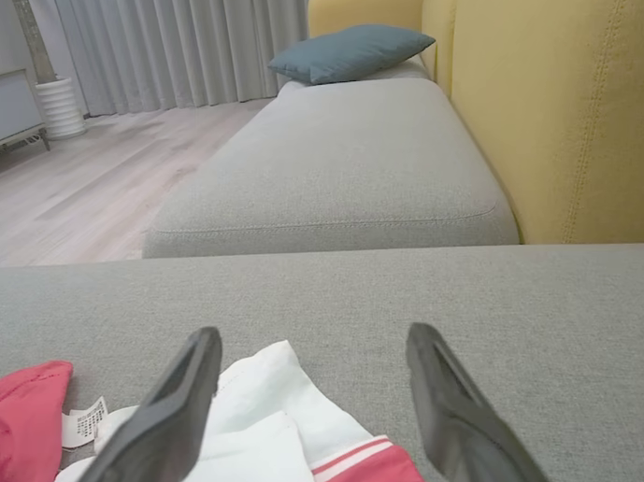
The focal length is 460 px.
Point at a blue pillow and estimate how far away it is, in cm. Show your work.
Position in the image: (341, 57)
Edges: (280, 74), (422, 34)
Span in the image = √((422 - 280)² + (74 - 34)²) = 148 px
Real span ≈ 52.7 cm
Distance from the camera = focal length · real span / span in the image = 460 · 52.7 / 148 = 163.8 cm
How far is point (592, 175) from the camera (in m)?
0.505
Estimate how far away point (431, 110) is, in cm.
103.9
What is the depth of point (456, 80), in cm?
126.4
